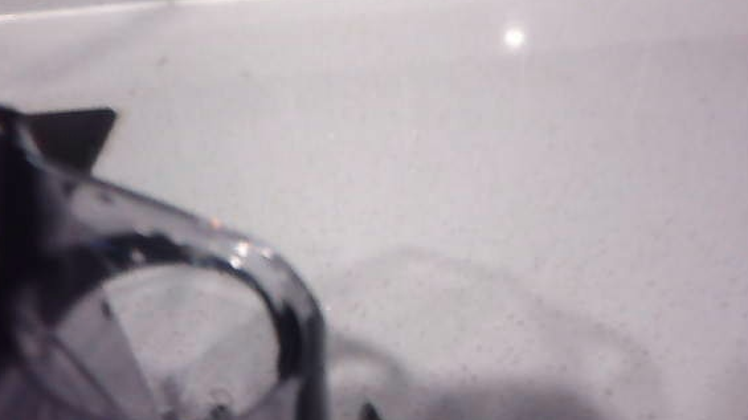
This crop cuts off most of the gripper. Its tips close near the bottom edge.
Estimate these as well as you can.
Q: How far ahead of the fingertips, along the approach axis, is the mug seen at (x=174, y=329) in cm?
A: around 6.3 cm
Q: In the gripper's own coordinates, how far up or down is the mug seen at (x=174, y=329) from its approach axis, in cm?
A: 4.6 cm down
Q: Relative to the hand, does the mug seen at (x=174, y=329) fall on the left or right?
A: left
